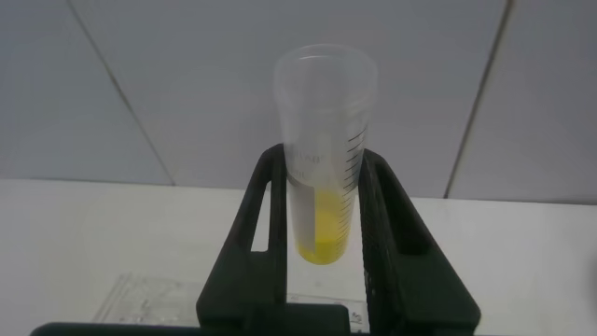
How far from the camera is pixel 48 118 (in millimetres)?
412

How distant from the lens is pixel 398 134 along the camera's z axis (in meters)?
0.34

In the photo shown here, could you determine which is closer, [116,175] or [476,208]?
[476,208]

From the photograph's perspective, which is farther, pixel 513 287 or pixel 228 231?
pixel 228 231

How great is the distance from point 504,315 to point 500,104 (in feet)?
0.67

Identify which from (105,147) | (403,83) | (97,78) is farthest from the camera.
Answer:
(105,147)

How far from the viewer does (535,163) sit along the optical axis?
1.115ft

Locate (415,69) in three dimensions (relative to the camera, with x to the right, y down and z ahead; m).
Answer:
(0.114, -0.097, 0.288)

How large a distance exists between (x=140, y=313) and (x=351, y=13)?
1.234 feet

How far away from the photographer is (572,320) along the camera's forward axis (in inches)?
10.77

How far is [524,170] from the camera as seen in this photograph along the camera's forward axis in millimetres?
350

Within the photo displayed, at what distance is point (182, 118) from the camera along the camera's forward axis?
0.38 m

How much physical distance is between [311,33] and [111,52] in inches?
8.58

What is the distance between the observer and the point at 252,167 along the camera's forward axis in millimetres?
418

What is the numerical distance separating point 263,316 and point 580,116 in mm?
376

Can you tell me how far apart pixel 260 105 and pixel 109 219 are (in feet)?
0.95

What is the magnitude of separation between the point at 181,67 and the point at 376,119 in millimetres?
219

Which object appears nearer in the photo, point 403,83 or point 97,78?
point 403,83

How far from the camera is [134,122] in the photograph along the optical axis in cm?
39.3

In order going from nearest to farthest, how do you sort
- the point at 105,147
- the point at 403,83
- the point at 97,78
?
the point at 403,83
the point at 97,78
the point at 105,147

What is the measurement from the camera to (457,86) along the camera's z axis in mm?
293

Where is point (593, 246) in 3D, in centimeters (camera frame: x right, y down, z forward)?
(31.9, 8.1, 32.2)

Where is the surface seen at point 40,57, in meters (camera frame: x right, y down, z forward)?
(-0.292, -0.130, 0.342)
